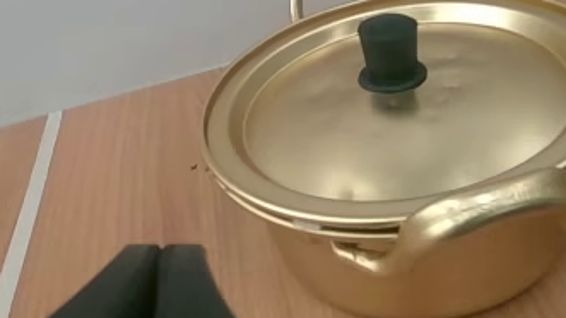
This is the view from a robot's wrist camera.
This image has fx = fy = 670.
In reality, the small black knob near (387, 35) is 2.0 cm wide.
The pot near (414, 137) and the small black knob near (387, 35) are 4.4 cm apart.
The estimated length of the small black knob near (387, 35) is 3.2 cm.
